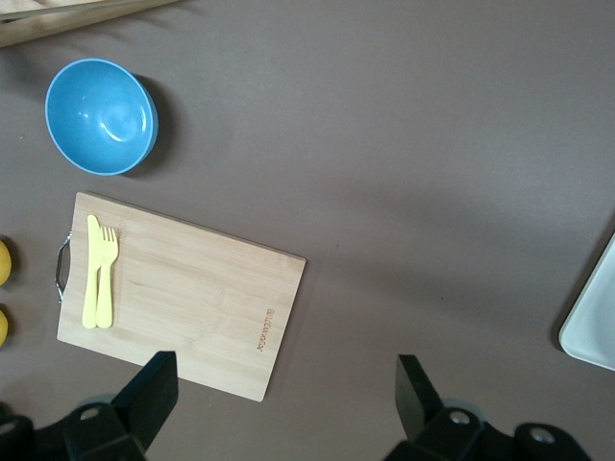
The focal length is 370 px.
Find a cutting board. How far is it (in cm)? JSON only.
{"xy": [202, 293], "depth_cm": 53.2}
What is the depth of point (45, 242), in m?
0.543
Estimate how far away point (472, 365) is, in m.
0.549
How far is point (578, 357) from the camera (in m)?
0.525
